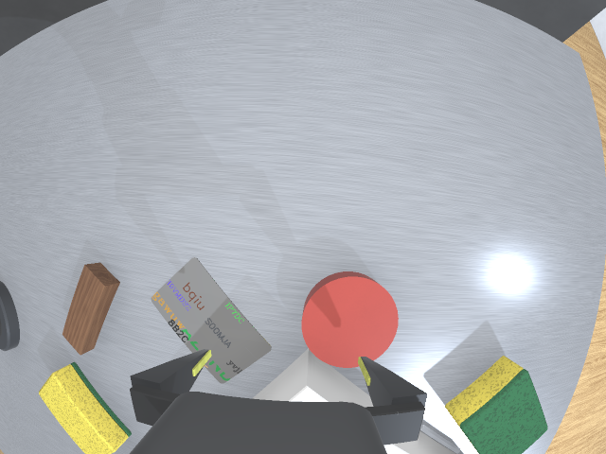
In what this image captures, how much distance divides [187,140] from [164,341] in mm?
156

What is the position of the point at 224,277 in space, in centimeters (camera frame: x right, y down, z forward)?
(-5.4, 3.5, 18.7)

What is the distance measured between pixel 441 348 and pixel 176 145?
252 mm

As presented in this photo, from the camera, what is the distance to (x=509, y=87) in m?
0.18

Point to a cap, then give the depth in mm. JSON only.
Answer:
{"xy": [348, 319], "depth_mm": 160}

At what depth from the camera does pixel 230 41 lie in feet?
0.63

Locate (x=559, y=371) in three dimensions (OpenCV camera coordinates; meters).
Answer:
(0.261, 0.147, 0.172)

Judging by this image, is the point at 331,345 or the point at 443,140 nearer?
the point at 331,345

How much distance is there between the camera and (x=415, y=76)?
0.18m

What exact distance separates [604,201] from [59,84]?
61.4cm

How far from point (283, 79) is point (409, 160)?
0.11 meters

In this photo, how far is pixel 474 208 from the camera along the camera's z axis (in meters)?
0.18

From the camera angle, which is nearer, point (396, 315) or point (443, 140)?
point (396, 315)

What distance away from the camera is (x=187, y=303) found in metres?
0.19

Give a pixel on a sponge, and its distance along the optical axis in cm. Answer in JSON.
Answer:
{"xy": [500, 410], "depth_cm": 14.0}

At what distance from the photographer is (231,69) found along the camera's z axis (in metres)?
0.19

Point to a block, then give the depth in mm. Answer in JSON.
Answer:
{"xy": [89, 306], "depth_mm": 170}

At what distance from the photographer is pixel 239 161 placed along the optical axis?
0.19 meters

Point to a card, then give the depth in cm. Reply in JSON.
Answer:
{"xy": [209, 322], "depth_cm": 18.5}

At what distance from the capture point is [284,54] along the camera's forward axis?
0.620 ft

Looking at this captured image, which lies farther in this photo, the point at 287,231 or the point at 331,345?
the point at 287,231
